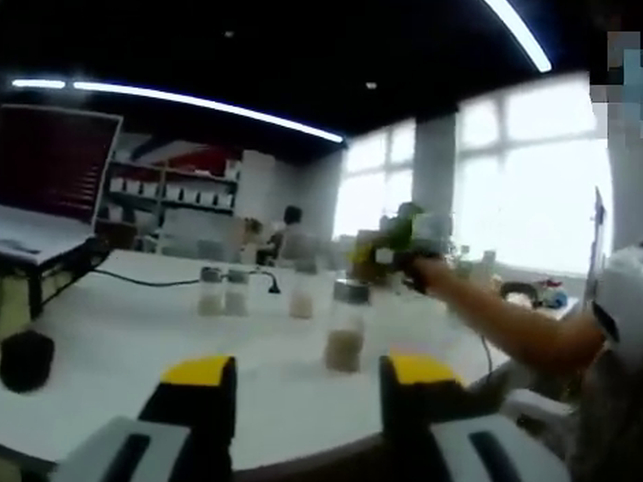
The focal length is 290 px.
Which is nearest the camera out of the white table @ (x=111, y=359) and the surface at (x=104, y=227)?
the white table @ (x=111, y=359)

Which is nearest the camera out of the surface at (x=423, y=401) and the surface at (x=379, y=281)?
the surface at (x=423, y=401)

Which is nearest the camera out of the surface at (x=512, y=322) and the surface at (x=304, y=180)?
the surface at (x=512, y=322)

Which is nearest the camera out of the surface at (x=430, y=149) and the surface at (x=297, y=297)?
the surface at (x=297, y=297)

